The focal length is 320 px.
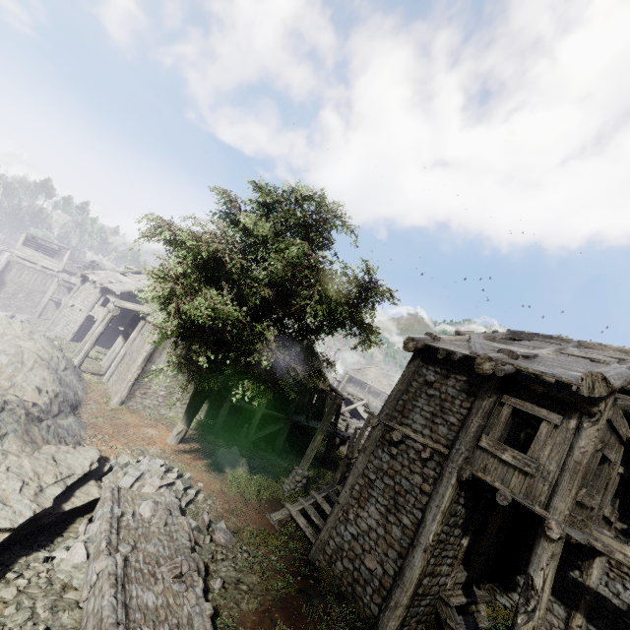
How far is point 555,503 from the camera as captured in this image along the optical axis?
22.0 feet

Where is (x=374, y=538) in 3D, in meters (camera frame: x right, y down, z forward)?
(1.66, 6.23, 8.76)

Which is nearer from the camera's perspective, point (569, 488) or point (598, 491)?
point (569, 488)

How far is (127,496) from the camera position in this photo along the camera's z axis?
8.98 metres

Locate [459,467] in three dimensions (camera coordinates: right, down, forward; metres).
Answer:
(3.78, 3.98, 8.25)

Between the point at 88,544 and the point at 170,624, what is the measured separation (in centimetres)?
280

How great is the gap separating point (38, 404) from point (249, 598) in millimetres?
10500

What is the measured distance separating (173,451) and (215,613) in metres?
8.76

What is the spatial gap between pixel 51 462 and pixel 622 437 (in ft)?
50.1

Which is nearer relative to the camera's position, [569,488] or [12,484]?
[569,488]

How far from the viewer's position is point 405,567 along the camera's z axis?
7812mm

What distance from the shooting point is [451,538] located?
849 centimetres

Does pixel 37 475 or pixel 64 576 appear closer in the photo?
pixel 64 576

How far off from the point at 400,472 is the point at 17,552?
9218mm

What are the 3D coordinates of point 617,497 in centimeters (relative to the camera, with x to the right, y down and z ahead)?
(857, 517, 892)

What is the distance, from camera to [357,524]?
929 cm

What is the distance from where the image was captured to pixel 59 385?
48.8ft

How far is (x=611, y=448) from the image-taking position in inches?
311

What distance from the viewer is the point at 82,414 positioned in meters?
14.8

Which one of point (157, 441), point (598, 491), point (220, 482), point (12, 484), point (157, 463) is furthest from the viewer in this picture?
point (157, 441)

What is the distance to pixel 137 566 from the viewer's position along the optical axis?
659cm

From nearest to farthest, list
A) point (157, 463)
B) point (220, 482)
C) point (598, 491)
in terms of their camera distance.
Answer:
point (598, 491)
point (157, 463)
point (220, 482)

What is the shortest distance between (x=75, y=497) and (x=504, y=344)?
1444 cm
